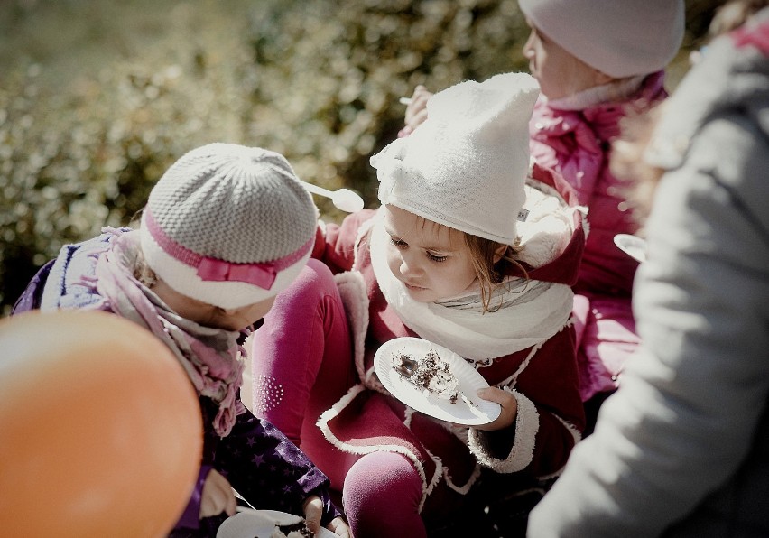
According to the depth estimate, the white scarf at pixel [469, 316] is 1.509 m from the camera.
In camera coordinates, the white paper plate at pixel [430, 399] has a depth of 1.435 m.
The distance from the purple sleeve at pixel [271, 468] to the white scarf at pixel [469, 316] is 0.346 m.
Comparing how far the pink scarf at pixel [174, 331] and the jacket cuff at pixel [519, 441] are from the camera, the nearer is the pink scarf.
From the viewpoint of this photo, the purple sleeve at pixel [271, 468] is 1.410 m away.
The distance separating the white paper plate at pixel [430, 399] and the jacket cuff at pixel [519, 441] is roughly 0.141 m.
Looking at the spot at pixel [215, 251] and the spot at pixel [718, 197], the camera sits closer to the spot at pixel [718, 197].
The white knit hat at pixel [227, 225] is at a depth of 1.179 m.
